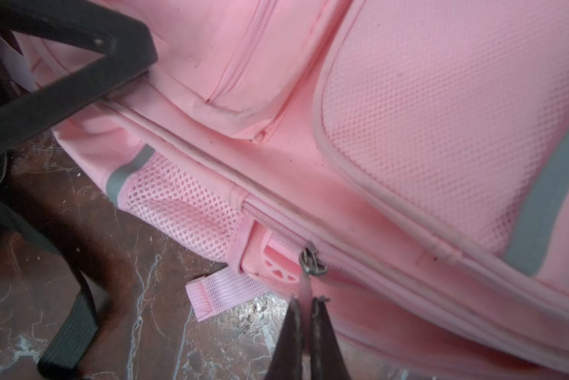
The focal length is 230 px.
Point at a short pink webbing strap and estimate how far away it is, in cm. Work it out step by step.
Location: (217, 292)
Edges: (219, 271), (233, 307)
Size in pixels = √((233 - 219)² + (307 - 271)²) = 39 px
True size ≈ 2.6 cm
Distance from the camera = focal length · true size / size in pixels = 230 · 2.6 / 39 = 15.3 cm
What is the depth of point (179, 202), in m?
0.123
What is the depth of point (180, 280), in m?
0.171
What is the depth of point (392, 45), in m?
0.090
